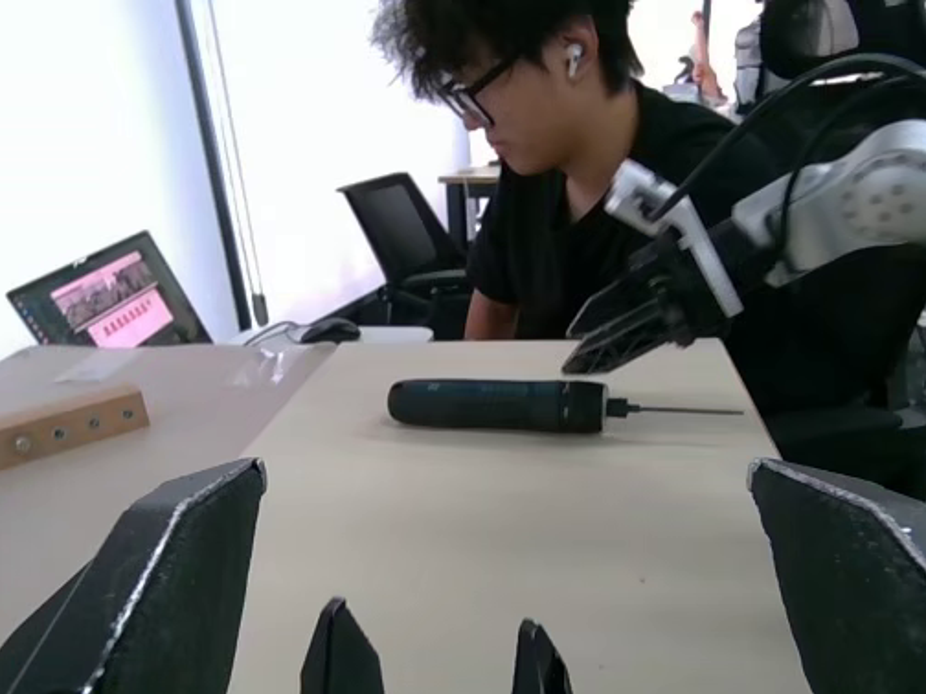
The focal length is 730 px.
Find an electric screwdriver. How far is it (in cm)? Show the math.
Pixel: (552, 404)
Opposite edges: (388, 399), (727, 414)
Apparent size = √((727 - 388)² + (414 - 399)²) = 339 px
Real size ≈ 26.4 cm
Distance from the camera = focal length × real size / apparent size = 730 × 26.4 / 339 = 56.8 cm
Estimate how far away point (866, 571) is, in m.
0.07
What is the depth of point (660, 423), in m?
0.55
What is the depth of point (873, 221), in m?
0.40
